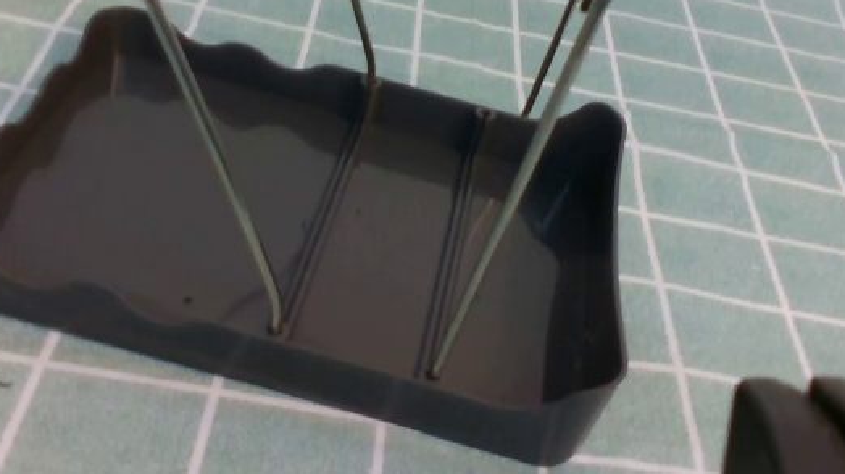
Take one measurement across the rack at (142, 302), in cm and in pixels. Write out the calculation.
Actual span ~ 22.2 cm
Edge pixels: (47, 80), (622, 126)
Span in pixels = sqrt((622 - 47)**2 + (126 - 80)**2) = 577 px
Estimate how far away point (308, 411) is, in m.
0.307
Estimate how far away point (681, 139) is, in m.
0.482
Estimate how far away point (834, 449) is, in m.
0.096
